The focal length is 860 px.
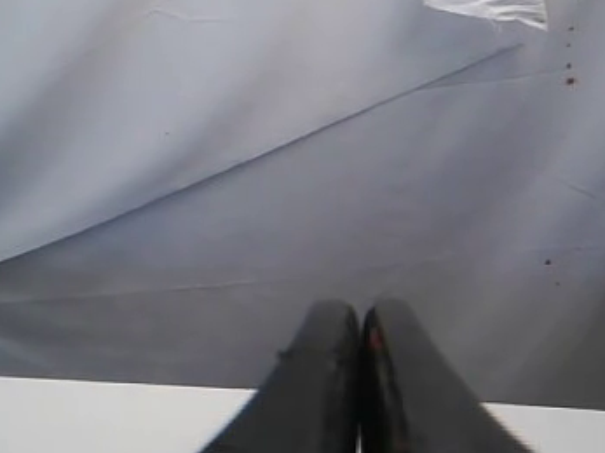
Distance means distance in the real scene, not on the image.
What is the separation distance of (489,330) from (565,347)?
105mm

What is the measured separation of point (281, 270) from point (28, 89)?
0.403 metres

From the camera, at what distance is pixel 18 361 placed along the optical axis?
1.284 meters

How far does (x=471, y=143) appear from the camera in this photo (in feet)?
3.471

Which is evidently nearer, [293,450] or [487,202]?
[293,450]

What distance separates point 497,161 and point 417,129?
10.9 cm

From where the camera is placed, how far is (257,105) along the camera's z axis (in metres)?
1.058

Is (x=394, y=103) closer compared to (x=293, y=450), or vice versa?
(x=293, y=450)

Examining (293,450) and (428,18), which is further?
(428,18)

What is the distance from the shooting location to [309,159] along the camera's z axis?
1.098 meters

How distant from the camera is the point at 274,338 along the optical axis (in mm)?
1243

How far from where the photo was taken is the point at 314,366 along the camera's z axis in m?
0.098

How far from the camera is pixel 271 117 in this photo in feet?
3.489

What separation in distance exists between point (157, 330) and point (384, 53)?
1.732ft

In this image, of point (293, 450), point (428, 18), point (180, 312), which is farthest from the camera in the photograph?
point (180, 312)

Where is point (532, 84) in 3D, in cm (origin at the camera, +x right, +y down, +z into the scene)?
(27.7, -17.1, 101.2)

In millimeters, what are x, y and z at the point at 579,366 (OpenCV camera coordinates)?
(376, 190, 1167)

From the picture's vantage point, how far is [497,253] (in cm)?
112.0

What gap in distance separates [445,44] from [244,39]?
239 millimetres

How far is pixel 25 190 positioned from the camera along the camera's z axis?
1.130 metres

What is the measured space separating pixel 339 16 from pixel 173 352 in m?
0.559

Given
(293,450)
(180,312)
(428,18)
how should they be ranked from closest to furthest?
(293,450) → (428,18) → (180,312)

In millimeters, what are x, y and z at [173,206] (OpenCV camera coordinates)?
(-172, -27, 1158)
